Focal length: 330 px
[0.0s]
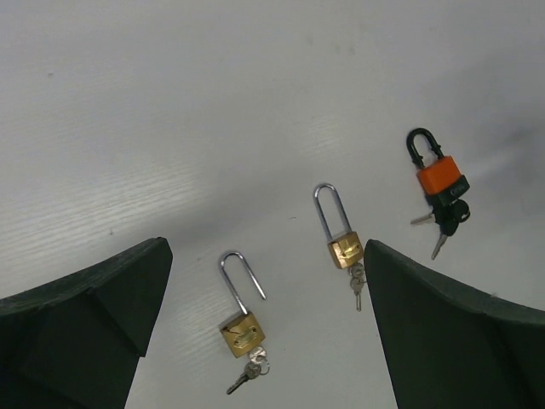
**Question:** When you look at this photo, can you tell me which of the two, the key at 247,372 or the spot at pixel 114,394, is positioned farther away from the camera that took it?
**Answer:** The key at 247,372.

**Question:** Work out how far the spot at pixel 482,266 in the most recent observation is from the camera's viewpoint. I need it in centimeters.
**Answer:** Approximately 38.2 centimetres.

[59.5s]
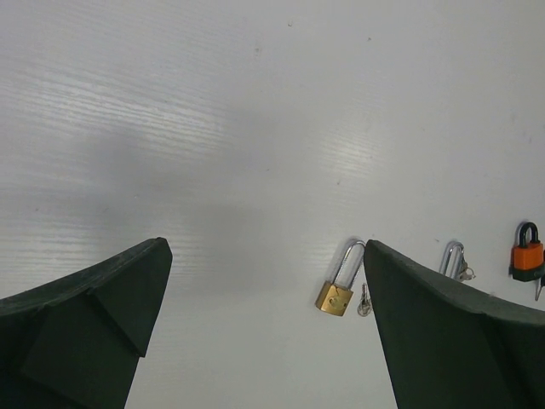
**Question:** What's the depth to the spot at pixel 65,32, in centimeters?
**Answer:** Approximately 19.7 centimetres.

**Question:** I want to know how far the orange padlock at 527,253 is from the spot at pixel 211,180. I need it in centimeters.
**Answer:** Approximately 40.9 centimetres.

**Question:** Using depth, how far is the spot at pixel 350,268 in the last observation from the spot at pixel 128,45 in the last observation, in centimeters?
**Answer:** Approximately 25.8 centimetres.

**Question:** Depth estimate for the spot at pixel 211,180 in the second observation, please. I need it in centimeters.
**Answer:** Approximately 25.1 centimetres.

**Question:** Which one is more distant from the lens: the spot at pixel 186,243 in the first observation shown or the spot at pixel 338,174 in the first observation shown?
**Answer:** The spot at pixel 338,174 in the first observation shown.

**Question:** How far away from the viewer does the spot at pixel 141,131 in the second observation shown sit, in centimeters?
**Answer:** Approximately 22.5 centimetres.

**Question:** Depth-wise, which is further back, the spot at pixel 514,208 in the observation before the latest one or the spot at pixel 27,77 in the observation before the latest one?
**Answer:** The spot at pixel 514,208 in the observation before the latest one.

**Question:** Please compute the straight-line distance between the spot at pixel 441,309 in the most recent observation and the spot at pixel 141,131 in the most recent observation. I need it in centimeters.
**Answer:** Approximately 21.0 centimetres.

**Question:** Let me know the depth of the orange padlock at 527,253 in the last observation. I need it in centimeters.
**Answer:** Approximately 41.6 centimetres.

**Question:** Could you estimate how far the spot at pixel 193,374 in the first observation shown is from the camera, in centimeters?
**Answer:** Approximately 27.1 centimetres.

